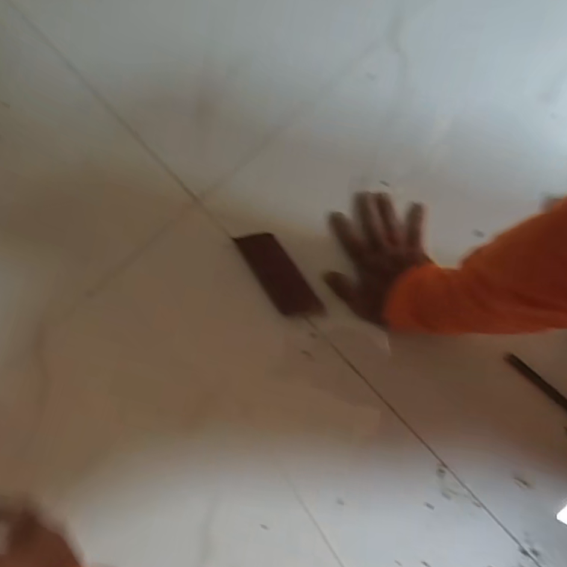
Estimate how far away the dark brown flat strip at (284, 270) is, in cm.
54.6
